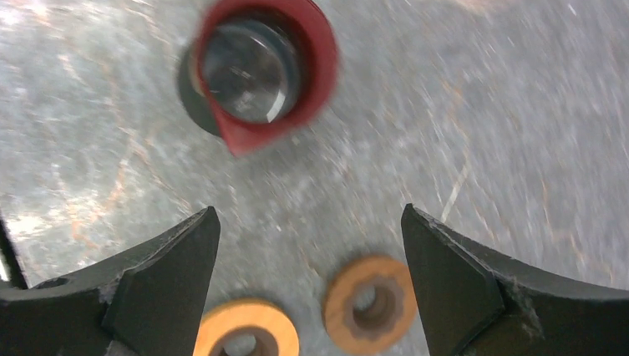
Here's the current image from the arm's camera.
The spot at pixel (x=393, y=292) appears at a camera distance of 348 mm.
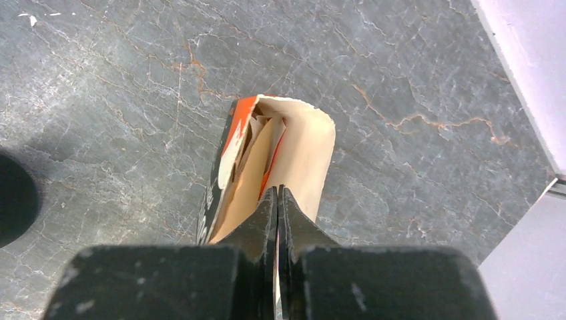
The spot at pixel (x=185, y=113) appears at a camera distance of 280 mm.
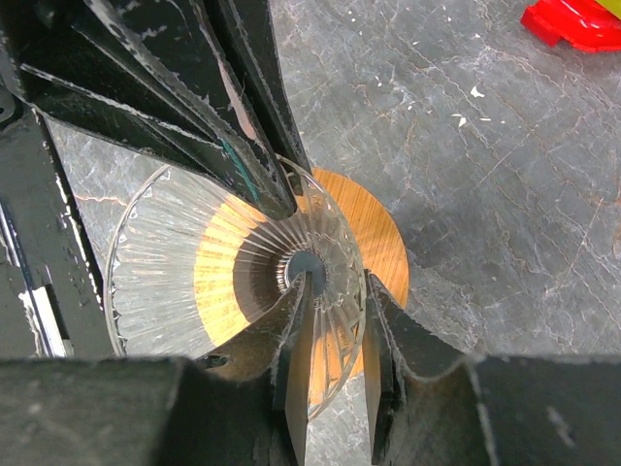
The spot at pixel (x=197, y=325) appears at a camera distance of 188 mm.
